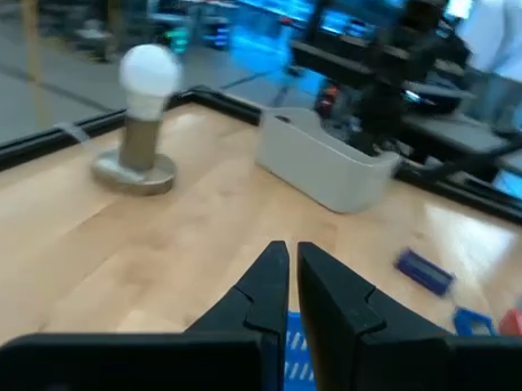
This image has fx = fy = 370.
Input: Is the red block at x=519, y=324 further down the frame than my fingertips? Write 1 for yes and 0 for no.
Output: 1
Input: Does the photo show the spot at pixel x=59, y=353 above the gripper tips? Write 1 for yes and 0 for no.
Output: 0
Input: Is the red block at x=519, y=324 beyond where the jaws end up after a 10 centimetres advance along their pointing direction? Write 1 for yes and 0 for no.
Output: 1
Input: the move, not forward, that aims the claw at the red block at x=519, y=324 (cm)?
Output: right: 24.4 centimetres, down: 18.8 centimetres
